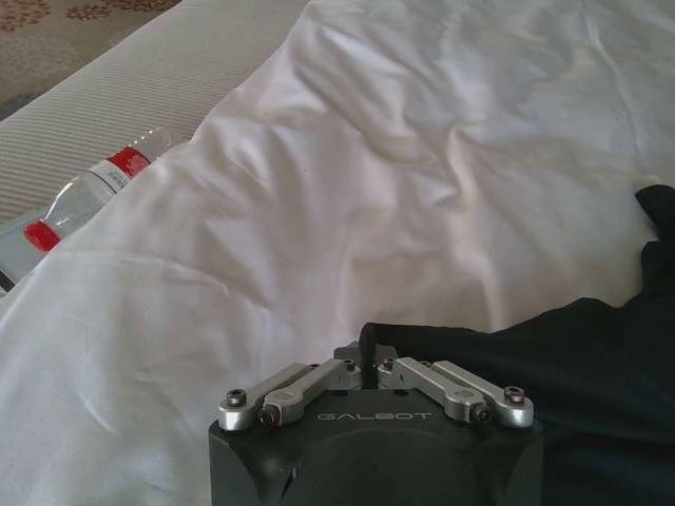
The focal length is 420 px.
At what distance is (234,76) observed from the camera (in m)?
0.786

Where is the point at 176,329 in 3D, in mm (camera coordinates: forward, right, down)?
(213, -83, 37)

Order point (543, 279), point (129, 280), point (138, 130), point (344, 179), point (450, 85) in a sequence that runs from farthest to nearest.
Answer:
point (138, 130) > point (450, 85) > point (344, 179) > point (543, 279) > point (129, 280)

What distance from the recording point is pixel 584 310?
0.816 feet

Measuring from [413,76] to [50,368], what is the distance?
0.412m

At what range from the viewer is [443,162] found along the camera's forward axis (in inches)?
13.90

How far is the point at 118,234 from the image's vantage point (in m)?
0.251

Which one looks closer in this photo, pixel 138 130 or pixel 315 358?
pixel 315 358

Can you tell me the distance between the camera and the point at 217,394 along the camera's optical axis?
0.198 metres

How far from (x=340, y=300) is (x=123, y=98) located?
0.653m

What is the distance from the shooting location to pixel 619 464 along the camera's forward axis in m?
0.194

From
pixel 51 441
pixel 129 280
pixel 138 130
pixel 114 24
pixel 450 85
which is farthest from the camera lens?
pixel 114 24

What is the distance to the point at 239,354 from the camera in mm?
219

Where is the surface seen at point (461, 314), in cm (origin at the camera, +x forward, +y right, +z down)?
(25.2, 7.5, 3.5)

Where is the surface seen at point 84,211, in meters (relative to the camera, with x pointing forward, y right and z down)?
(0.468, -0.287, -0.052)

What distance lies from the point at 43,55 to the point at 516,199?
6.780 feet

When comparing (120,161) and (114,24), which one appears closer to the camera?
(120,161)

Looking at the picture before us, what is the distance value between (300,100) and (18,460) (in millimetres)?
329

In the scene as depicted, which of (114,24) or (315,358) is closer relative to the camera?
(315,358)

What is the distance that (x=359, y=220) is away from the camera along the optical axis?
0.306 metres

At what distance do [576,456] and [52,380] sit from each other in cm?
24.8

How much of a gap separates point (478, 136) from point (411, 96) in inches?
3.30

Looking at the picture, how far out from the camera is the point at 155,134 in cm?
53.7
